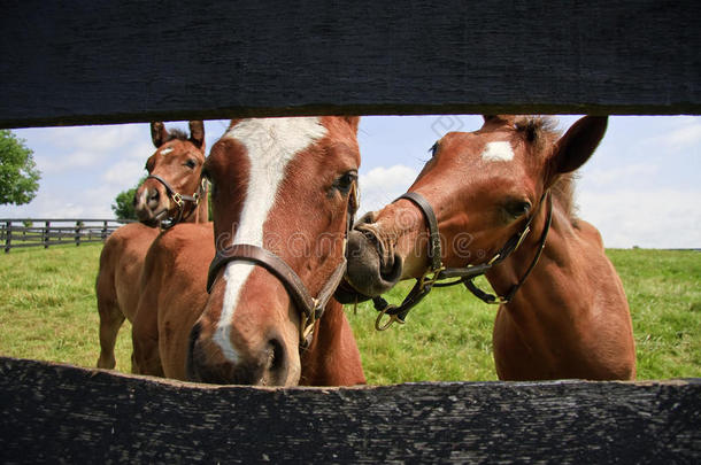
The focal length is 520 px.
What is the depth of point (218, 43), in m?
0.485
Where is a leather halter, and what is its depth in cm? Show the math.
Position in the image: (457, 273)
Opposite edges: (375, 303), (552, 218)
Span in pixels = √((552 − 375)² + (303 − 218)²) = 196 px
True span ≈ 38.0 cm
Depth = focal length × true span / span in pixels = 520 × 38.0 / 196 = 100.8 cm
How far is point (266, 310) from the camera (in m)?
0.645
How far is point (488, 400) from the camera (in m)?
0.440
